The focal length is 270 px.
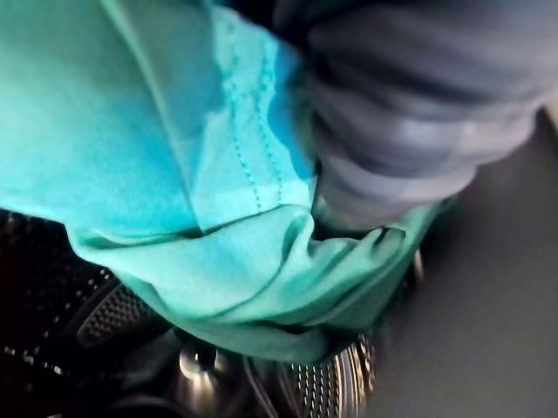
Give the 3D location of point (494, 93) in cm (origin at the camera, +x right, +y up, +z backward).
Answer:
(3.2, 2.0, -4.1)

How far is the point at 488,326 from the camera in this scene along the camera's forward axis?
0.062 meters

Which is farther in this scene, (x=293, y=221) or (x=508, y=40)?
(x=293, y=221)

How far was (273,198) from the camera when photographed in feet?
0.233

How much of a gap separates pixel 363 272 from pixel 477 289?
0.027 meters

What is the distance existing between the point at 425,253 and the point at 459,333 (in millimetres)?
23

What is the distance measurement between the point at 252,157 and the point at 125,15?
0.034m

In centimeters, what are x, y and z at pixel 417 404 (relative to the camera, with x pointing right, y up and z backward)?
(3.1, -4.2, -6.4)

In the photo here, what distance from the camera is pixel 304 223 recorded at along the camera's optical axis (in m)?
0.070

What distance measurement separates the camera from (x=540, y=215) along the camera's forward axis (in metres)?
0.063

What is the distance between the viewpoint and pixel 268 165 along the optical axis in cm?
6.6

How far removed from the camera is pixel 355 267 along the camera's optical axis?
0.240 ft

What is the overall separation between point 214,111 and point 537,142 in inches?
2.97

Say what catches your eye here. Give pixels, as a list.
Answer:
- grey-blue garment [410,131]
- teal cloth [175,174]

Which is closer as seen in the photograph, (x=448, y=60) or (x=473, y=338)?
(x=448, y=60)

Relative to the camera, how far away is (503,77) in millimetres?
39

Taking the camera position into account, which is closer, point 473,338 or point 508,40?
point 508,40

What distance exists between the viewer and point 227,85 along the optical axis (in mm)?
56
